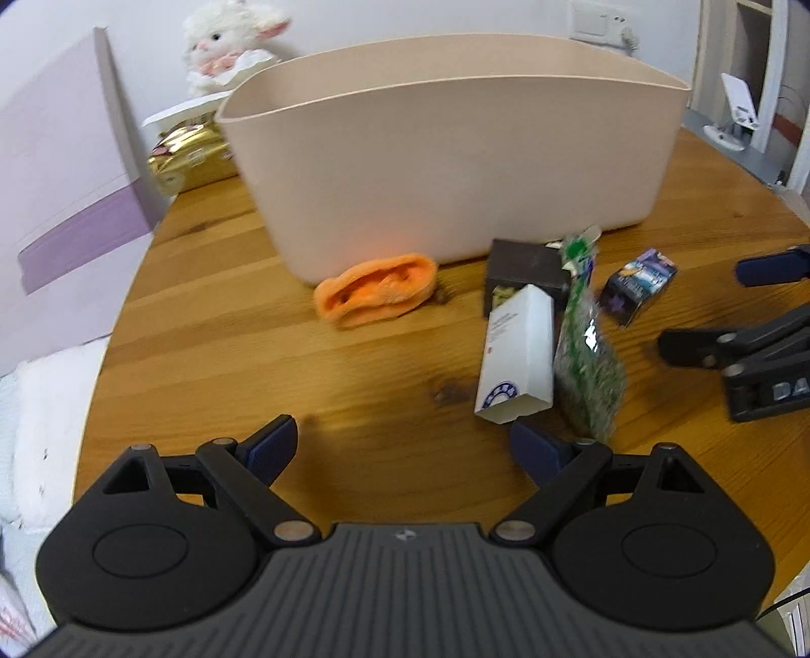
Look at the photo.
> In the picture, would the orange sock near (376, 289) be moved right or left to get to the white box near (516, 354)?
right
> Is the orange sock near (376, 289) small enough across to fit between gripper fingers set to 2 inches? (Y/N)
Y
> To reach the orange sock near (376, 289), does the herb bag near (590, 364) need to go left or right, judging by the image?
left
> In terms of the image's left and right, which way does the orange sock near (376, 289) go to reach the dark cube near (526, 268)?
right
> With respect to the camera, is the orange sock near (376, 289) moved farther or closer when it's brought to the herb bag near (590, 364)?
closer
